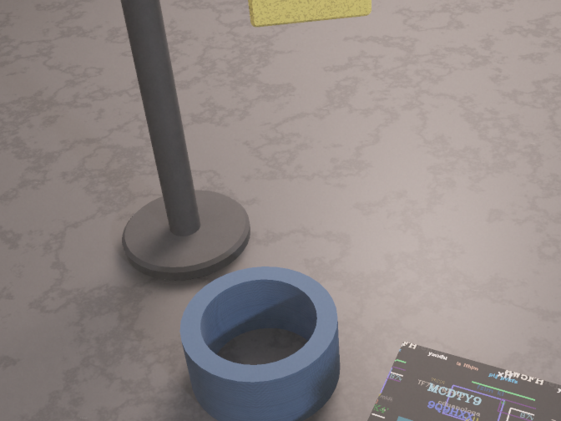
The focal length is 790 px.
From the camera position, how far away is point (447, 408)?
0.461 meters

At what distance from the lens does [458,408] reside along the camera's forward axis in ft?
1.511

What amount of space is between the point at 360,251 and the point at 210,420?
7.49 inches

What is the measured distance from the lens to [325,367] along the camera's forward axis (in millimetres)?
496

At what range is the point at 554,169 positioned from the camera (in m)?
0.692

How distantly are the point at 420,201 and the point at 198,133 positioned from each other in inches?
9.53

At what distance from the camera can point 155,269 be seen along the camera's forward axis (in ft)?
2.012

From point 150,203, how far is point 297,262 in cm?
14.4

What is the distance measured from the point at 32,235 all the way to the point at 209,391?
0.267 m

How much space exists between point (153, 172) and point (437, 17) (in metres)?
0.422

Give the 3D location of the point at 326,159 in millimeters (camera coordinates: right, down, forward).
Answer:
(43, -47, 733)

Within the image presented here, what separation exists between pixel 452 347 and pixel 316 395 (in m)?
0.107

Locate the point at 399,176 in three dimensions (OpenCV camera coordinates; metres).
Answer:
(0.106, -0.030, 0.703)

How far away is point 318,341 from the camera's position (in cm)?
49.3

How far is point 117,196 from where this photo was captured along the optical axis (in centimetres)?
71.4

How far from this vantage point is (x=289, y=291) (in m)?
0.541

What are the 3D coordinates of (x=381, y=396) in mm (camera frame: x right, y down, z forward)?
(61, 111, 472)

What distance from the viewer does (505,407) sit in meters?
0.459
